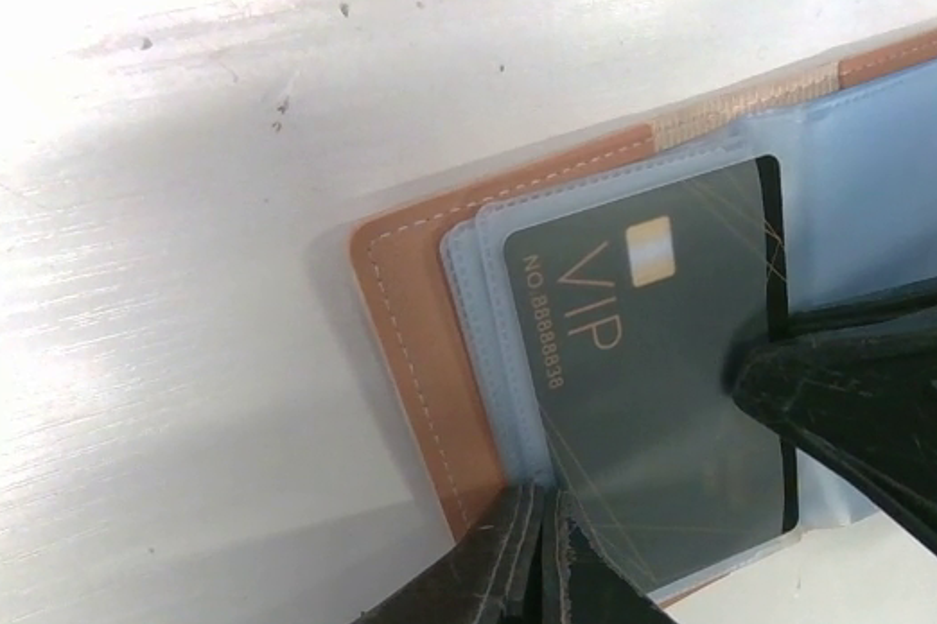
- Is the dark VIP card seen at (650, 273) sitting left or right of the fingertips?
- Right
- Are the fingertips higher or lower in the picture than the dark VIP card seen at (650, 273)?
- Lower
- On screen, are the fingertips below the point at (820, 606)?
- No
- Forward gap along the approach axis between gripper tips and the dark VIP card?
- 3.1 cm
